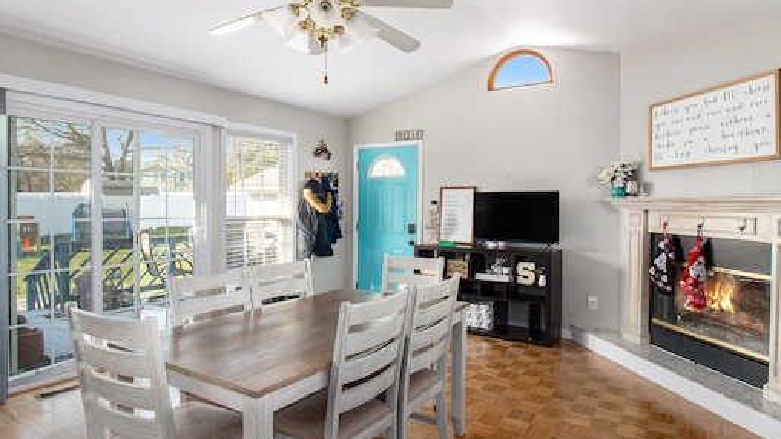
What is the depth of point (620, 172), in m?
4.016
